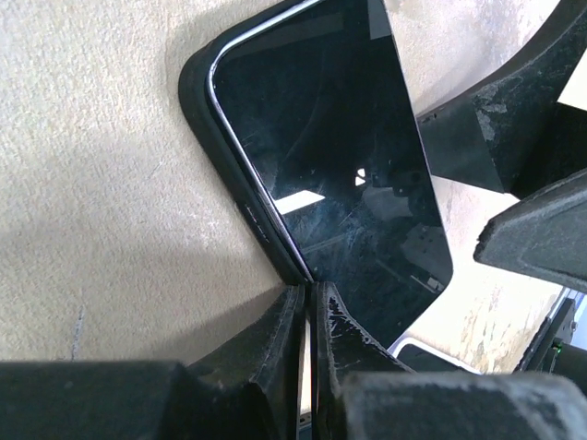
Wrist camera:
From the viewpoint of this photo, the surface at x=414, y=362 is 20.8 centimetres away.
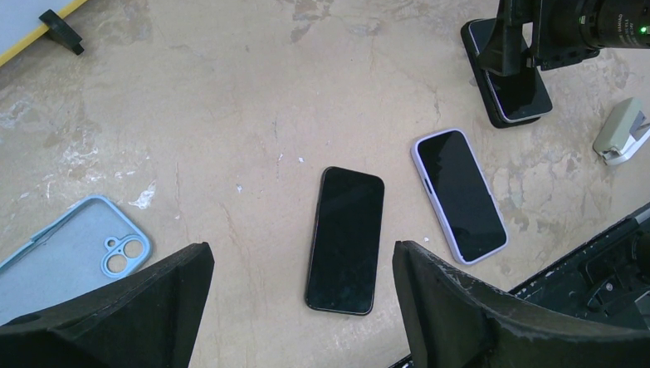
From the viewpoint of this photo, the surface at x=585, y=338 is 4.4 centimetres away.
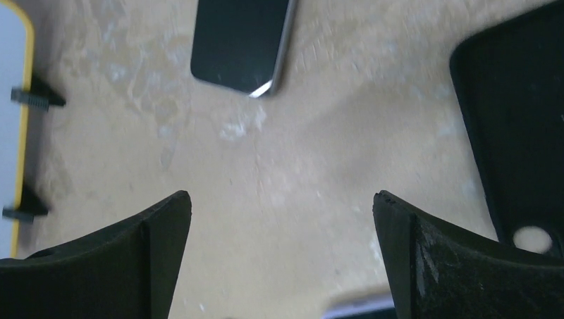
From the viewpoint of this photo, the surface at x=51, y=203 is 37.1 centimetres away.
